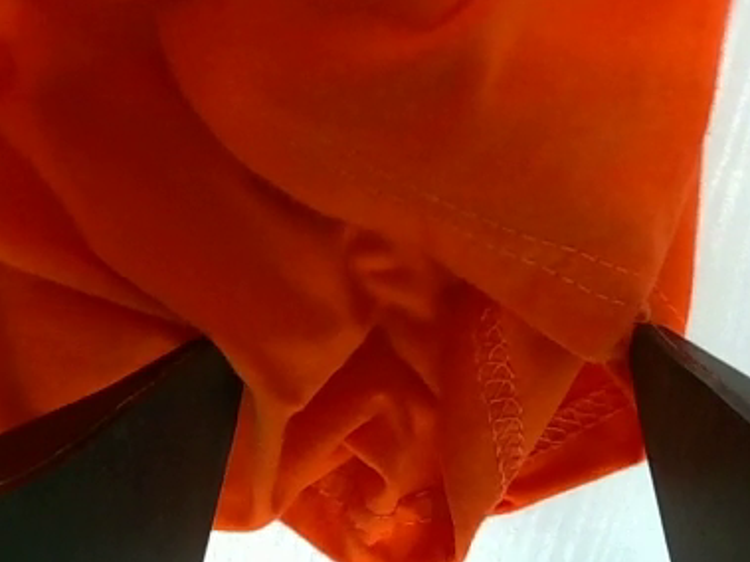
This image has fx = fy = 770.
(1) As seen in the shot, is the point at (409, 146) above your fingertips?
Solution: Yes
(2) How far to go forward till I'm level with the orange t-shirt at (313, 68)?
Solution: 0.8 cm
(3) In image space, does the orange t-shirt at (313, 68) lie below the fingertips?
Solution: No
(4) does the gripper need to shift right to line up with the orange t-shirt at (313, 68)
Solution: No
